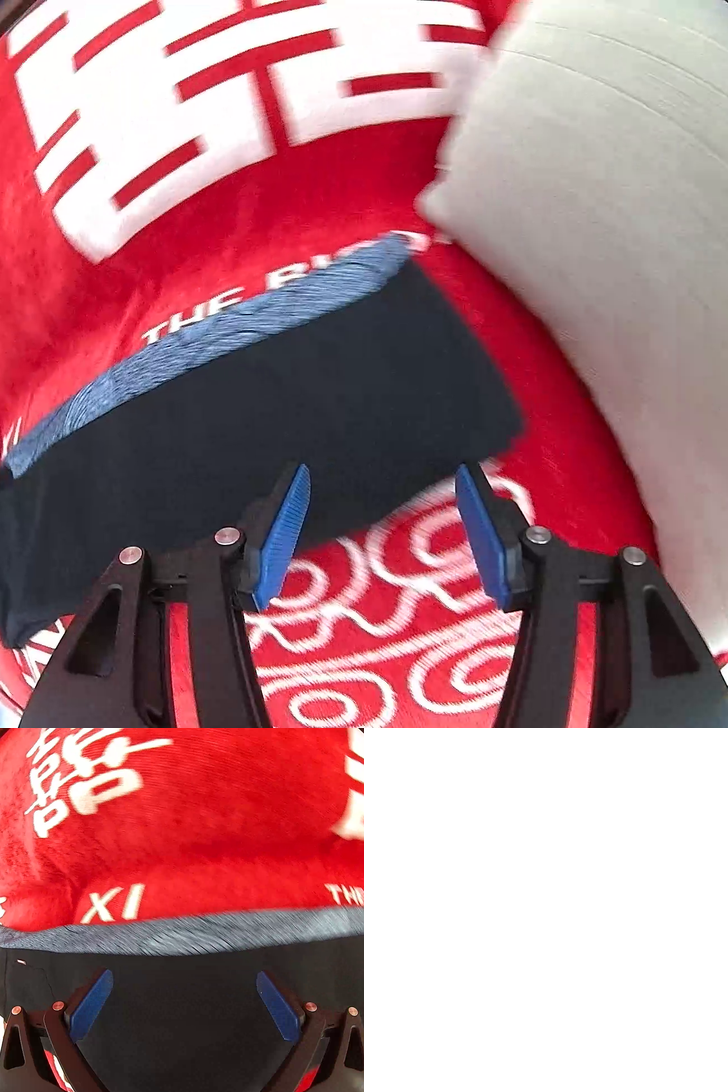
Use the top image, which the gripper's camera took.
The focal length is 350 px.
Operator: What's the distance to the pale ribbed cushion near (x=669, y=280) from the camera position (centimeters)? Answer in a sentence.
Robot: The pale ribbed cushion near (x=669, y=280) sits about 9.1 centimetres away.
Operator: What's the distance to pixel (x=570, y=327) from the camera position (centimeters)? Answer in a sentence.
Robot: Pixel (x=570, y=327) sits about 15.5 centimetres away.
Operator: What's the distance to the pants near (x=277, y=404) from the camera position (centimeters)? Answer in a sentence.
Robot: The pants near (x=277, y=404) sits about 17.7 centimetres away.
